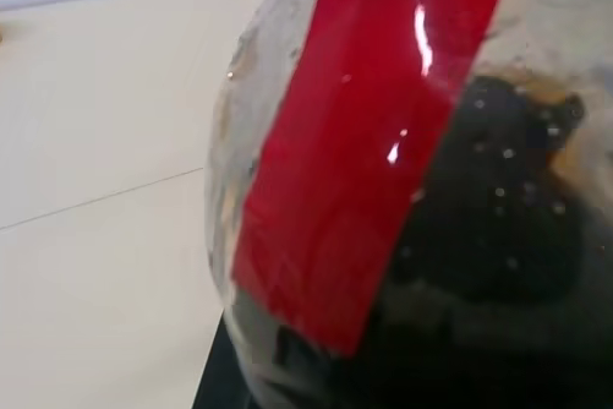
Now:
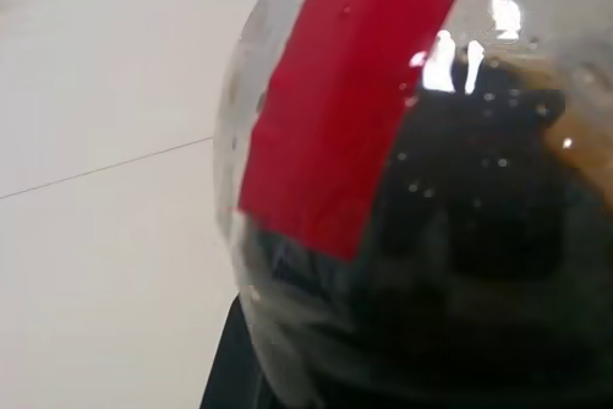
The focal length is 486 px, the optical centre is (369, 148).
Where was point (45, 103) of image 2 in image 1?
[44, 130]
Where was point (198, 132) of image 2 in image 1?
[190, 162]
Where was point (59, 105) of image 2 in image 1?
[57, 133]
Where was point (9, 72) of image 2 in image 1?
[11, 99]
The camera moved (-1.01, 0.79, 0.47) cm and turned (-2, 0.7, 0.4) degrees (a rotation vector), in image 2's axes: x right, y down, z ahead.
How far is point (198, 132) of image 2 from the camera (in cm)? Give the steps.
Same point in image 1: (190, 162)
Lens distortion: small
With the camera's turn undone = (190, 162) rotated by (2, -0.7, -0.4) degrees = (183, 146)
Disparity in x = 183 - 198 = -15 px
Pixels from centre = 183 - 369 = -186 px
Depth = (focal length · move right - pixels from centre · move ahead) / disparity = (486 · (-1.01) - (-186) · 0.47) / (-15) = (-490.86 - (-87.42)) / (-15) = -403.44 / (-15) = 26.9 cm
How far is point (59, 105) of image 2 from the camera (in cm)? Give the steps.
Same point in image 1: (57, 133)
Lens distortion: small
With the camera's turn undone = (57, 133) rotated by (2, -0.7, -0.4) degrees = (48, 118)
Disparity in y = 118 - 105 = 13 px
Pixels from centre = 118 - 148 = -30 px
Depth = (focal length · move down - pixels from centre · move ahead) / disparity = (486 · 0.79 - (-30) · 0.47) / 13 = (383.94 - (-14.1)) / 13 = 398.04 / 13 = 30.6 cm
